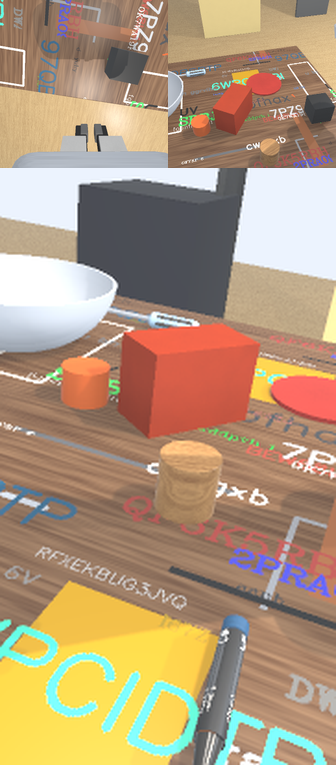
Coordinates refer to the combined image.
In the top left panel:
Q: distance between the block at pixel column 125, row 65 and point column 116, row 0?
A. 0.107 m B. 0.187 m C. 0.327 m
A

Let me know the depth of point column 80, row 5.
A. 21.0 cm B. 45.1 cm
A

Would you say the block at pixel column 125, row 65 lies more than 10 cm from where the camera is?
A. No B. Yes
B

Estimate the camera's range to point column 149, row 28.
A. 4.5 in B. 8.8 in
B

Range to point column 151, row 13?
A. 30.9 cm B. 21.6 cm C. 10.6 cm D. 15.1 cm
B

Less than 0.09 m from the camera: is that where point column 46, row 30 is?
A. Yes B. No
B

